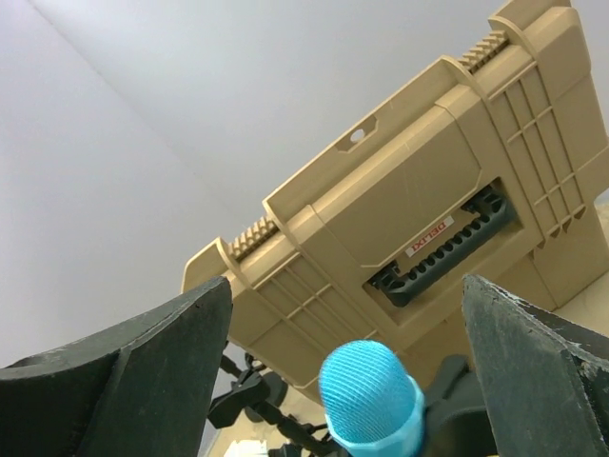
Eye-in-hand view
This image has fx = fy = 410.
Of the surface at (388, 42) and the surface at (88, 303), the one nearer the lens is the surface at (388, 42).
A string stretched from the surface at (387, 29) to the surface at (261, 435) would measure 0.753 m.
Relative to the camera, the surface at (261, 435) sits at a depth of 0.792 m.
Taking depth into account, the surface at (245, 210) and the surface at (388, 42) are 0.597 m apart.
Looking through the camera, the surface at (245, 210) is about 1.108 m away.
